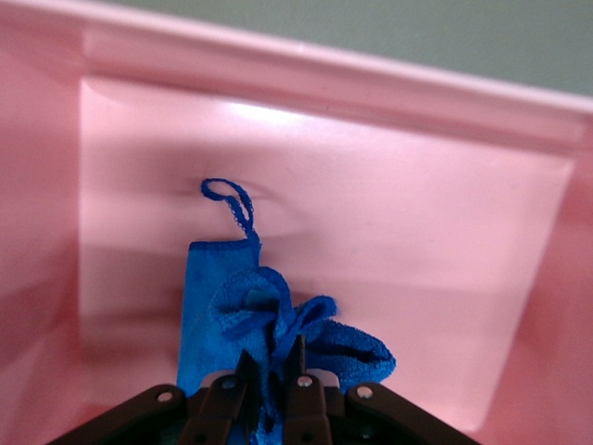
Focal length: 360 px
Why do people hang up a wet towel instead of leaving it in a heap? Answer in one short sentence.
Hanging it lets air reach more of it, so it dries faster and doesn't start to smell.
How far off is the cloth at [232, 315] from the pink floor at [417, 242]? (Unit: cm)
Roughly 13.0 cm in a straight line.
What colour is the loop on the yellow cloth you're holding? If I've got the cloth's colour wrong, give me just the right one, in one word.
Blue
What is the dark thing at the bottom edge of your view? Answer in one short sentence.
It's your own black gripper.
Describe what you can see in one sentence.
A black gripper is holding a bunched-up blue cloth with a hanging loop inside a pink plastic bin.
